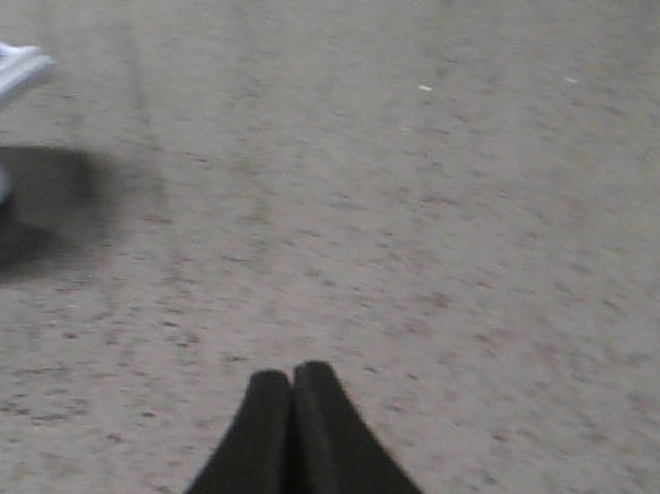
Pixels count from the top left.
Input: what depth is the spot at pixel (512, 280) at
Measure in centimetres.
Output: That's 27.7 centimetres.
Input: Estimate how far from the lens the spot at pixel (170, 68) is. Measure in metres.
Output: It's roughly 0.446 metres from the lens.
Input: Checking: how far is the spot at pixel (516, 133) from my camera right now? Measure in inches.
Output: 13.9 inches or so.
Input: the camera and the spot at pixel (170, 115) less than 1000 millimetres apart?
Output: yes
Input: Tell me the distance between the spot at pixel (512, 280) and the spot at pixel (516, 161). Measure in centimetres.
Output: It comes to 7.9 centimetres.
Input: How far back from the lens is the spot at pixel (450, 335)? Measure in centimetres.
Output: I'd say 25.8 centimetres.
